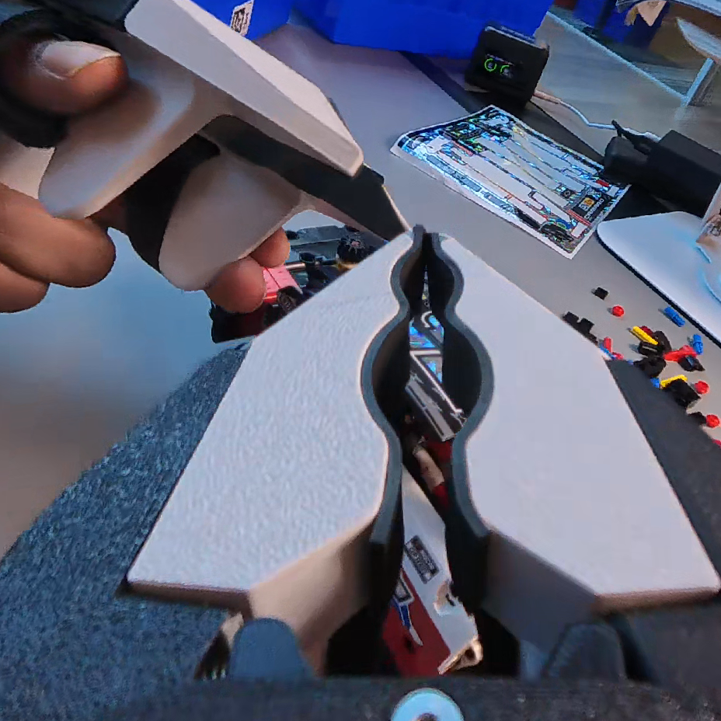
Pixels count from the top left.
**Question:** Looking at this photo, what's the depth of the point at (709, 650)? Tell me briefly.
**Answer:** The point at (709, 650) sits about 0.058m away.

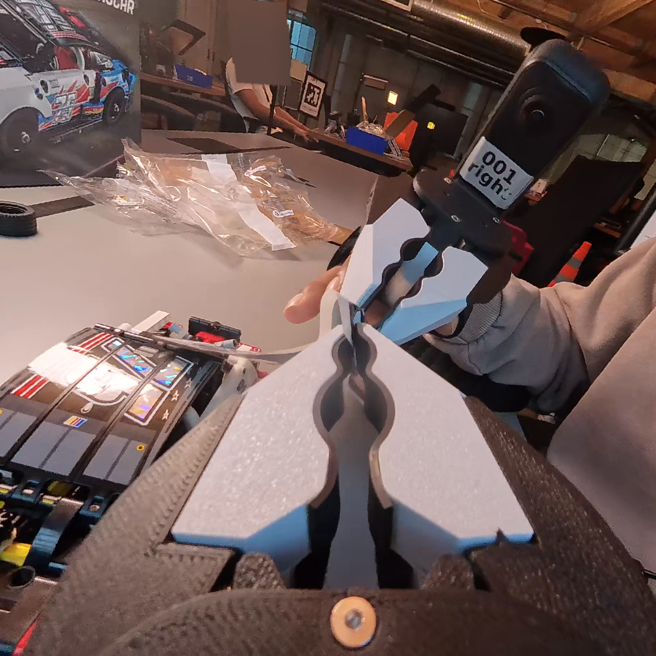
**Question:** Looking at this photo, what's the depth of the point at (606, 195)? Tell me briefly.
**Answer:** The point at (606, 195) sits about 1.033m away.

